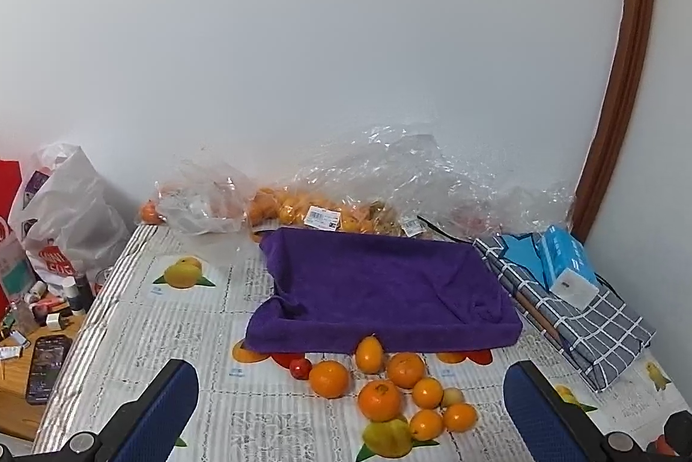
| Euclidean distance the small red fruit at (299, 367) to the large orange at (379, 400) (cm) | 9 |
| the large orange at (379, 400) aperture needed (cm) | 4 |
| the small red fruit at (299, 367) depth (from camera) (cm) | 38 |
| the large orange at (379, 400) distance to camera (cm) | 34 |
